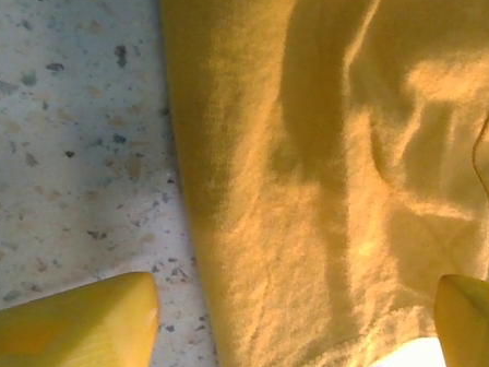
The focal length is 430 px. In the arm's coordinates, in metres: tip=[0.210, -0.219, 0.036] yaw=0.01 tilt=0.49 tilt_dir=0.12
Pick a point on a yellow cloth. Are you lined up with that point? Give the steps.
Yellow cloth: pixel (402, 55)
Spot straight below the gripper: (257, 245)
Error right in the picture ~ 0.041 m
Error up in the picture ~ 0.045 m
Picture right, in the arm's axes = (cos(yaw), sin(yaw)) = (cos(0.01), sin(0.01)) = (1.000, 0.010)
Picture up, in the arm's axes = (-sin(yaw), cos(yaw)) = (-0.010, 1.000)
Move = error right * picture right + error up * picture up = 0.041 * (1.000, 0.010) + 0.045 * (-0.010, 1.000) = (0.041, 0.045) m
Target = tip + move = (0.210, -0.219) + (0.041, 0.045) = (0.251, -0.174) m
Length of the move = sqrt(0.041**2 + 0.045**2) = 0.061 m
Lined up (within 0.02 m)? 0.061 >= 0.02, so no
